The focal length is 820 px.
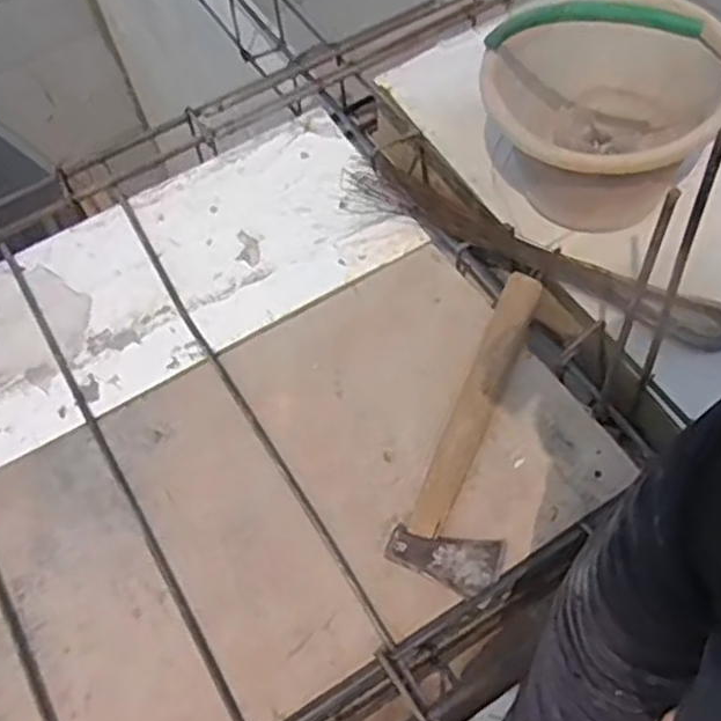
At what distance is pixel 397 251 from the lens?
902 mm

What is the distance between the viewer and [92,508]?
30.26 inches

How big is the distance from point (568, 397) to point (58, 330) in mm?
543

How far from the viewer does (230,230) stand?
3.119ft

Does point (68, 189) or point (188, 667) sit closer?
point (188, 667)

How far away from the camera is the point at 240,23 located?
55.35 inches

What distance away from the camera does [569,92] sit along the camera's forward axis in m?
0.945

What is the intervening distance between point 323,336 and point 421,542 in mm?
259

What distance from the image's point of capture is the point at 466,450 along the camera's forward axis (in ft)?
2.382

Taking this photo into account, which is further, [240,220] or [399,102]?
[399,102]

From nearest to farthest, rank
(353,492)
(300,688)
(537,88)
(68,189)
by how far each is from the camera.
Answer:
(300,688), (353,492), (537,88), (68,189)

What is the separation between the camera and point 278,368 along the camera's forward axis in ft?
2.744

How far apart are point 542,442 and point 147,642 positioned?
1.274ft

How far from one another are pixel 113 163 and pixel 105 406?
1.185ft

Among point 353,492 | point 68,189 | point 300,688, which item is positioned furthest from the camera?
point 68,189

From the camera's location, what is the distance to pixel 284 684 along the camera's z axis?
66.2cm

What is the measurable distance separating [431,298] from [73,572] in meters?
0.437

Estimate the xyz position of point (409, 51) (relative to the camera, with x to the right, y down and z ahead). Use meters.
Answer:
(0.066, -0.412, 1.095)

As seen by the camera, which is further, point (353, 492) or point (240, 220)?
point (240, 220)

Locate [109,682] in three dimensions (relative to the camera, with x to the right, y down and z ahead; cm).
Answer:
(-20.8, 26.7, 68.5)

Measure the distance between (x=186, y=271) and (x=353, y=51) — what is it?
396mm

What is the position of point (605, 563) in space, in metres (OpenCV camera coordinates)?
(0.112, 0.092, 0.365)

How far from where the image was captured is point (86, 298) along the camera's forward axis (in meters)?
0.919
